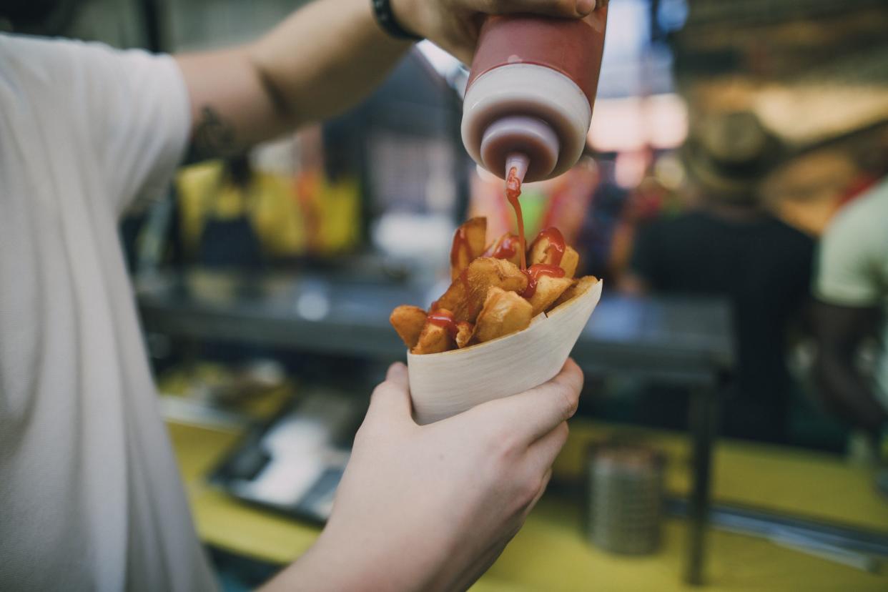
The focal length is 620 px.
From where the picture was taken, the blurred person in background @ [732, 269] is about 1.9 m away.
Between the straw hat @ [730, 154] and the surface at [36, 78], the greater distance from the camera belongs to the straw hat @ [730, 154].
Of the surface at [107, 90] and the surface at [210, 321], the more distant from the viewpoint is the surface at [210, 321].
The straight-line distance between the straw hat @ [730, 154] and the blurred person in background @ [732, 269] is 0.3 m.
